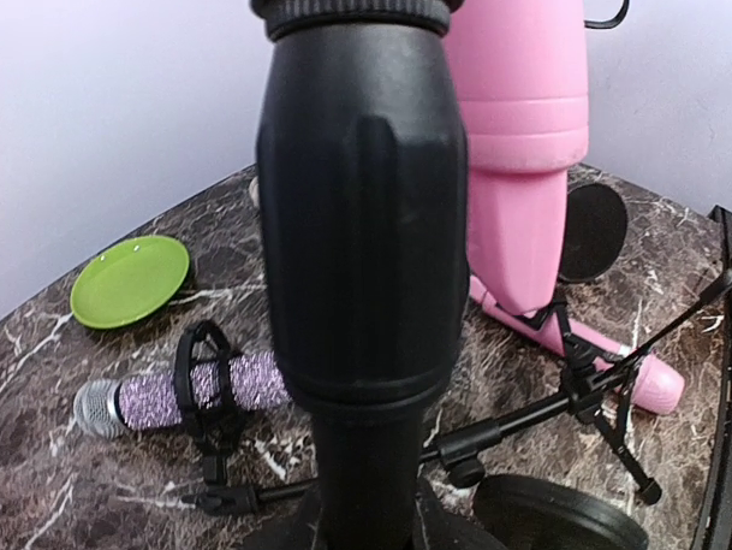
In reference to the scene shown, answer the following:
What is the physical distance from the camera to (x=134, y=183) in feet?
1.677

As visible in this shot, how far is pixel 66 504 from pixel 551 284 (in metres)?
0.363

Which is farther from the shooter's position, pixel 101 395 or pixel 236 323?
pixel 236 323

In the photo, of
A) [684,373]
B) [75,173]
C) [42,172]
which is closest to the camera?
[684,373]

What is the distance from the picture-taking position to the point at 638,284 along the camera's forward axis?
0.414 meters

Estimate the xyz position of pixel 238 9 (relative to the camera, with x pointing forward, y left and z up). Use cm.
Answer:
(51.2, 19.0, 40.0)

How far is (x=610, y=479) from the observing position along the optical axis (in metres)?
0.252

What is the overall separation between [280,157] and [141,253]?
0.484 meters

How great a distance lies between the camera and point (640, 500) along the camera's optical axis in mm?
234

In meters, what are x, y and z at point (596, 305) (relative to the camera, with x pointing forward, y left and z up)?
(0.392, -0.246, -0.031)

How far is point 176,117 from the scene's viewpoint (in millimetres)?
521

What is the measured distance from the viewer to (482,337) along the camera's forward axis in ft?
1.202

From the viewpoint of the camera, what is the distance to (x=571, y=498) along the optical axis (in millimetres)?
154

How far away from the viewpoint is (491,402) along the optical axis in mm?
314

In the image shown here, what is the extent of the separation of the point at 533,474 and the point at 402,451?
0.875 ft

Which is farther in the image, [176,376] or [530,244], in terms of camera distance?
[176,376]

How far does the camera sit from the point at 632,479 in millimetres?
249

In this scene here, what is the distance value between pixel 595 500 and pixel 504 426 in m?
0.083

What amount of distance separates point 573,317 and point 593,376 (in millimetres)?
168

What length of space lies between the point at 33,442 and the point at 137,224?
1.172ft

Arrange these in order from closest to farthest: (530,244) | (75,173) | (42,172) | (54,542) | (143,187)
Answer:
(530,244)
(54,542)
(42,172)
(75,173)
(143,187)

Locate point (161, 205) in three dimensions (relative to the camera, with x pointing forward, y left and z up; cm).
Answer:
(56.3, 30.7, 10.5)

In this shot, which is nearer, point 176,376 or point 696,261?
point 176,376
